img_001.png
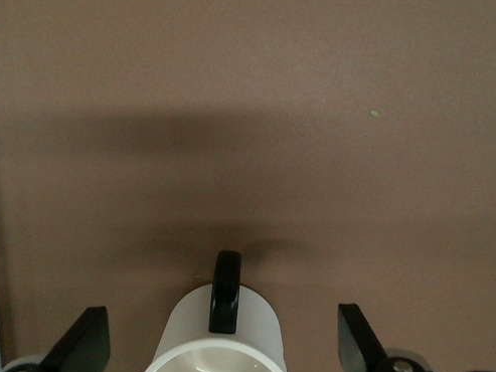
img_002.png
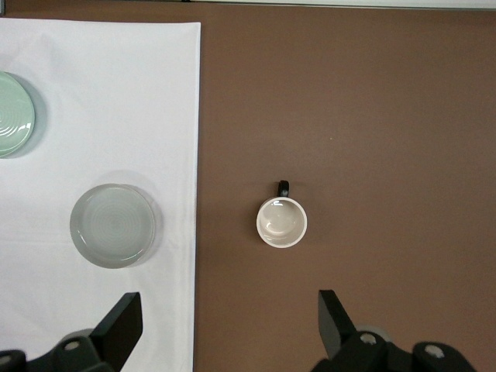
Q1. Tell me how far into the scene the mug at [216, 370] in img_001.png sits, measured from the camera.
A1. 31 centimeters

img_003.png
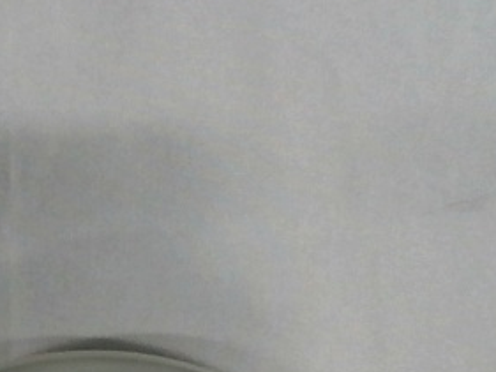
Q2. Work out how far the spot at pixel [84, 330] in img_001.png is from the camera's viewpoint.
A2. 13 centimeters

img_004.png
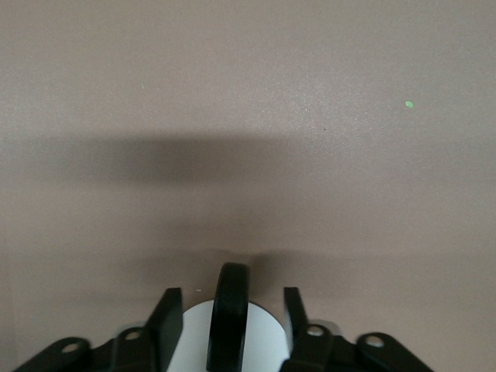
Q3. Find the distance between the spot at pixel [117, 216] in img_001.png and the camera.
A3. 29 centimeters

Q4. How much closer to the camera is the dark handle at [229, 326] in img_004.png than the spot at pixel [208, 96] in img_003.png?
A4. 4 centimeters

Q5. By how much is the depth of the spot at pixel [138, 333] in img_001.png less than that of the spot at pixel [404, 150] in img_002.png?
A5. 32 centimeters

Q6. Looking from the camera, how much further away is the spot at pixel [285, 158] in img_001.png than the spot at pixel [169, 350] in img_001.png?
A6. 5 centimeters

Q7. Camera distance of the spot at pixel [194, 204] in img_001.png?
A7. 29 centimeters

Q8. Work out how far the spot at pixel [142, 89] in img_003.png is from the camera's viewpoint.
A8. 19 centimeters

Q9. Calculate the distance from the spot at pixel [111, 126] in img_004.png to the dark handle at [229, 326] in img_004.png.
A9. 14 centimeters

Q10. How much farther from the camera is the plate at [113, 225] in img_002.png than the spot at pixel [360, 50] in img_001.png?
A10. 39 centimeters

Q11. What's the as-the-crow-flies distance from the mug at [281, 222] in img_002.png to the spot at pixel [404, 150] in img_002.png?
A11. 30 centimeters

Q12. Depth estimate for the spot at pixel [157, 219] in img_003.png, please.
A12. 20 centimeters

